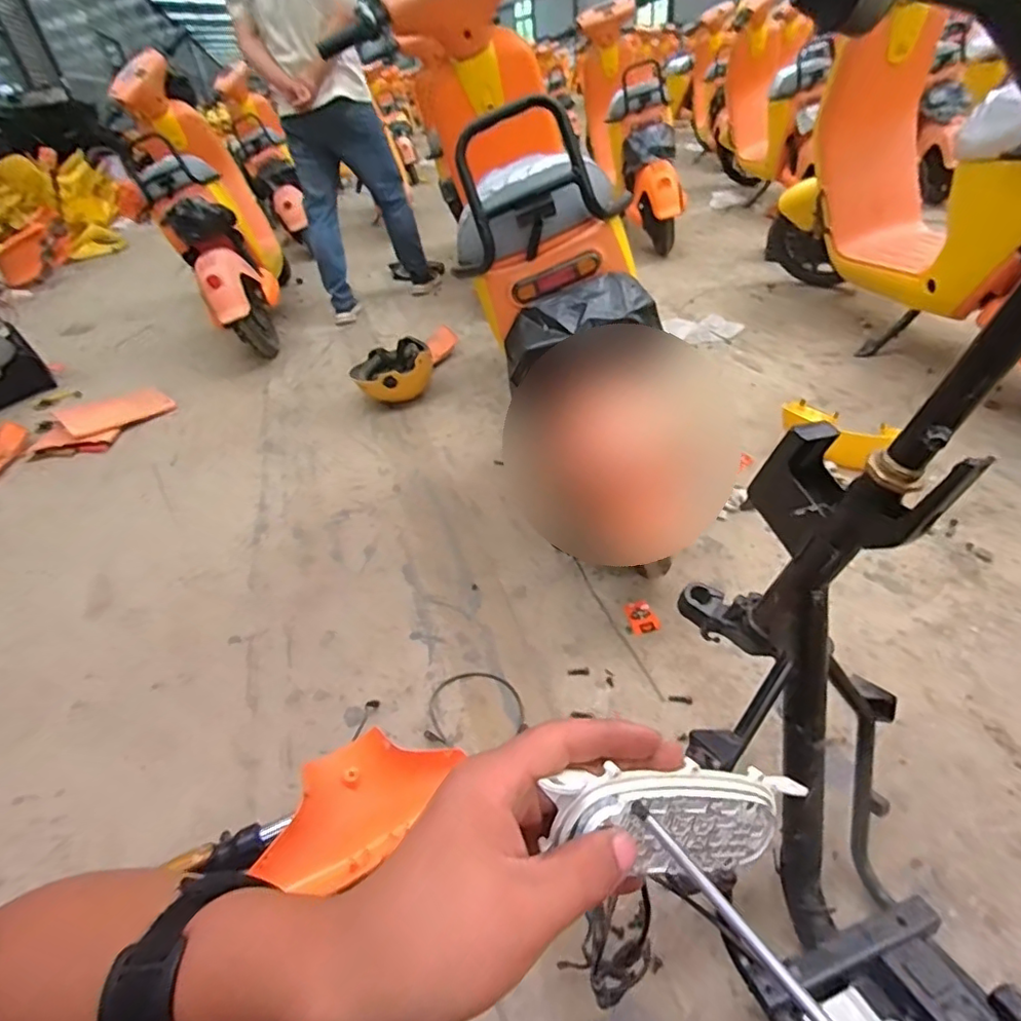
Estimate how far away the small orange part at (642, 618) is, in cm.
109.5
